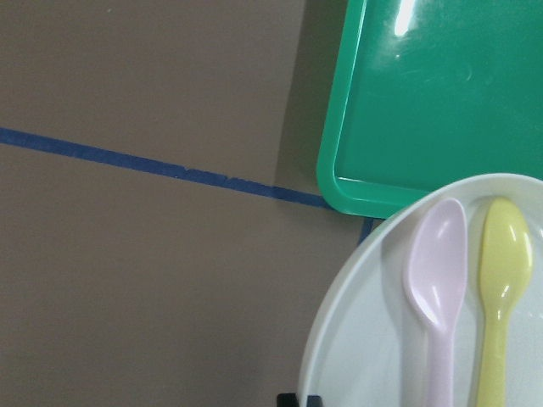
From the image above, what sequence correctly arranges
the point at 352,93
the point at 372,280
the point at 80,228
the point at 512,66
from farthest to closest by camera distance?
the point at 512,66
the point at 352,93
the point at 80,228
the point at 372,280

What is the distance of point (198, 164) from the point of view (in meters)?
0.303

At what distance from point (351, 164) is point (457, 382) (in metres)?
0.188

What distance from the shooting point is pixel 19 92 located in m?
0.266

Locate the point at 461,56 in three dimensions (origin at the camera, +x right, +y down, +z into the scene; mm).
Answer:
(127, -122, 341)

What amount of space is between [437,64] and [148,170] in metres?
0.240

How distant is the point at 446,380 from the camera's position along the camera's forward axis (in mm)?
170

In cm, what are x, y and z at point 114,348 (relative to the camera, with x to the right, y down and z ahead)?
(-14.5, 10.9, 31.1)

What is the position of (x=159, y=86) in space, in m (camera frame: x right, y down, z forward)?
(-0.103, -0.082, 0.289)

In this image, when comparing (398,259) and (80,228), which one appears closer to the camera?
(398,259)

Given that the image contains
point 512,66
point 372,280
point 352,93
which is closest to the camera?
point 372,280

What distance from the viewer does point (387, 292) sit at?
0.542 ft

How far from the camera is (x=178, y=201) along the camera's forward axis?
30.4cm

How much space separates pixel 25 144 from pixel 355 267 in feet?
0.799

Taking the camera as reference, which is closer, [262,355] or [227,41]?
[227,41]

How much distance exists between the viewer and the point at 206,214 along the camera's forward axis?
31.1 cm

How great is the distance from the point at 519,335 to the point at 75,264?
0.284m

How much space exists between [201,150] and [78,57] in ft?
0.324

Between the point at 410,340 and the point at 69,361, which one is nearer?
the point at 410,340

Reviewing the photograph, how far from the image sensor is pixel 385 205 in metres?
0.313

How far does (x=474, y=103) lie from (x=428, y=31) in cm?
7.2

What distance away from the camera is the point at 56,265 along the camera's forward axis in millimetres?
291

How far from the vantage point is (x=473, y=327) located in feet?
0.599
